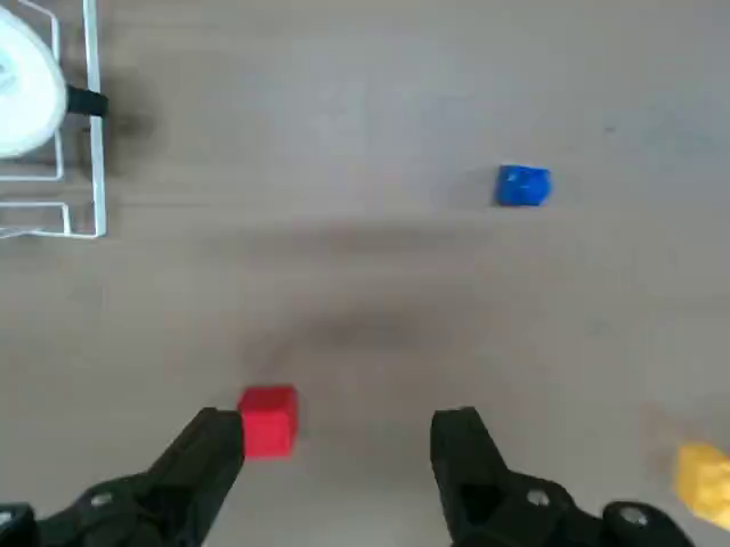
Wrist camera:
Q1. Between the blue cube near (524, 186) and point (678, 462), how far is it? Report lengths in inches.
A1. 14.2in

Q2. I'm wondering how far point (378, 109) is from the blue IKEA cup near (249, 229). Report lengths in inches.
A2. Can't see any blue IKEA cup

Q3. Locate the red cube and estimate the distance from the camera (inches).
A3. (268, 422), 15.4in

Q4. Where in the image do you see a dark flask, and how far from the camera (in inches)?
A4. No dark flask visible

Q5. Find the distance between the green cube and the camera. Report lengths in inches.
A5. Not visible

